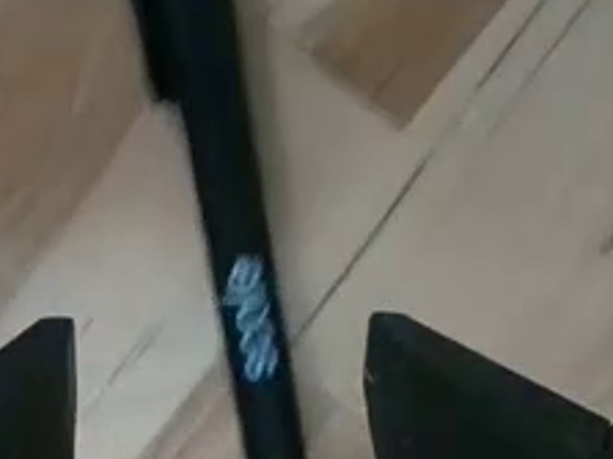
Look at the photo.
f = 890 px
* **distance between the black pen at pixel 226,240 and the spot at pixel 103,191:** 19 millimeters
